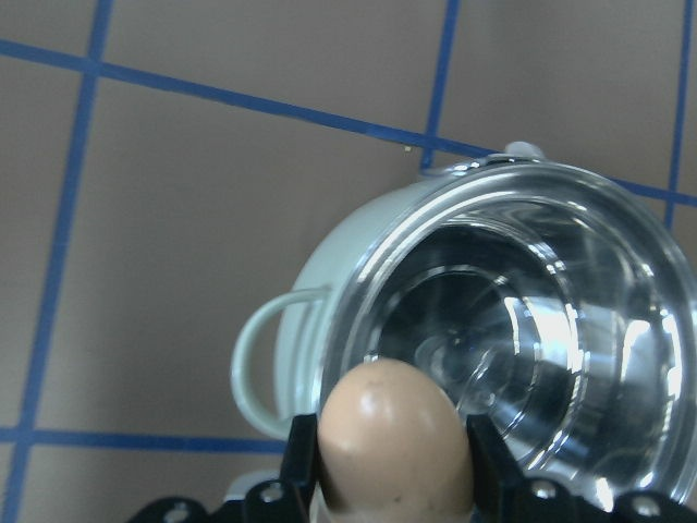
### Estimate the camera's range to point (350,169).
Looking through the camera, point (350,169) is about 377 millimetres away.

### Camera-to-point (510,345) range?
As far as I can tell, point (510,345) is 365 millimetres from the camera.

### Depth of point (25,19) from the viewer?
The depth of point (25,19) is 323 millimetres.

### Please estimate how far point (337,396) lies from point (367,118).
Measured point to point, point (337,396) and point (367,118) are 276 millimetres apart.

